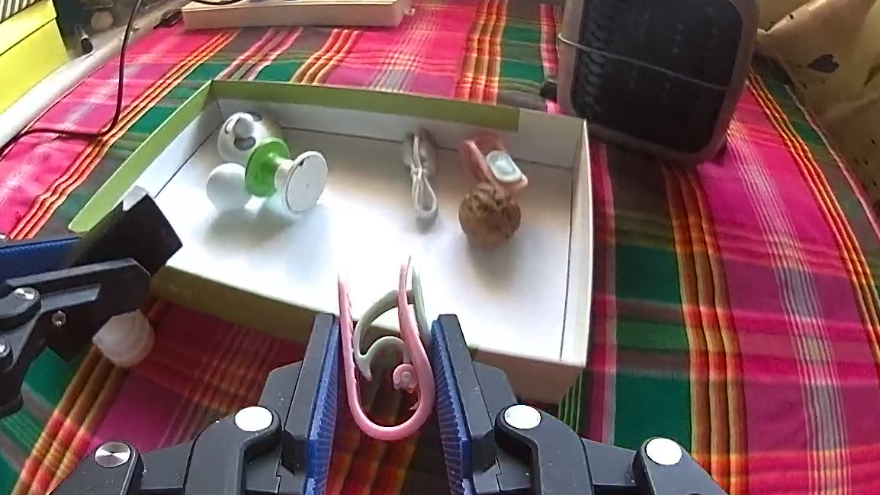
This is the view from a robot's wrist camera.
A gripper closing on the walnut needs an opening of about 2.8 cm.
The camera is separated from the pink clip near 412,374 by 10.8 cm.
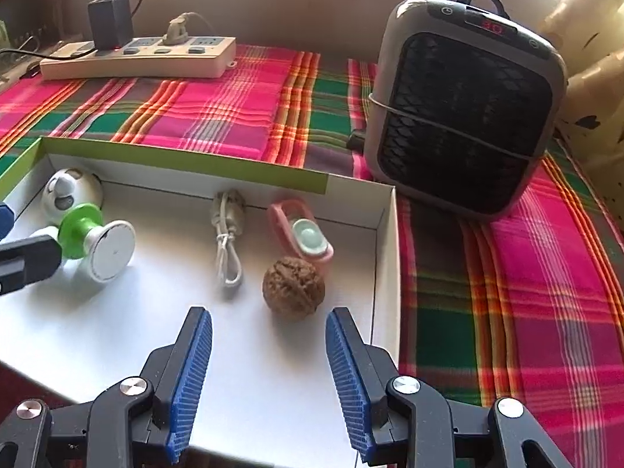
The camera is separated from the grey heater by 16.5 cm.
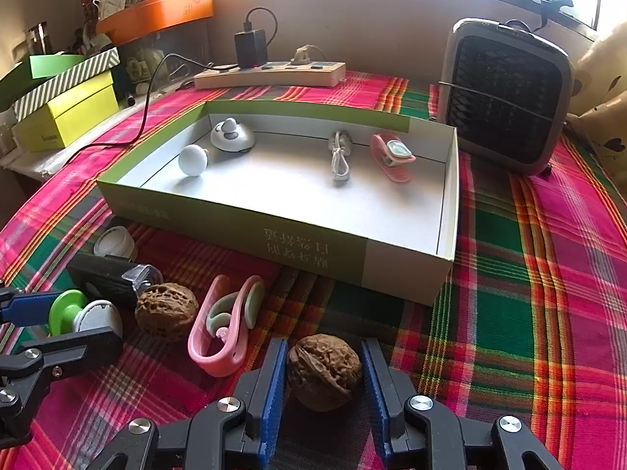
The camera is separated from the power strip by 37.4 cm.
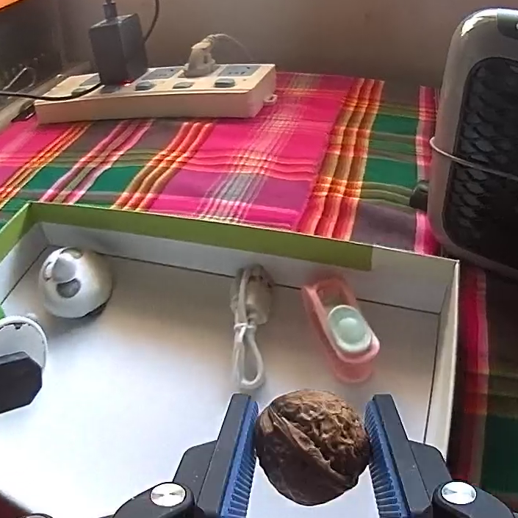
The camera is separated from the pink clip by 17.2 cm.
